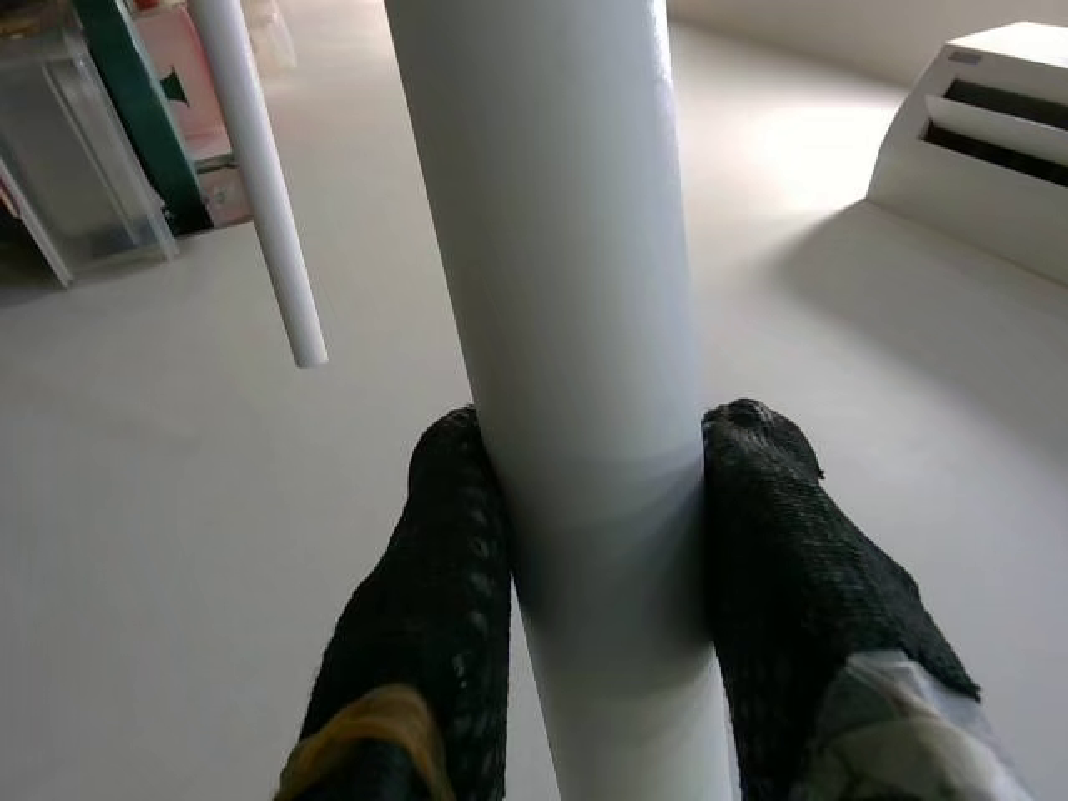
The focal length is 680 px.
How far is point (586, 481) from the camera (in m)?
0.072
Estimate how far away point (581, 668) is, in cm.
8.6
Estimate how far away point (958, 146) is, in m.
0.784
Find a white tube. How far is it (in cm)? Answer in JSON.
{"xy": [543, 107], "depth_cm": 5.9}
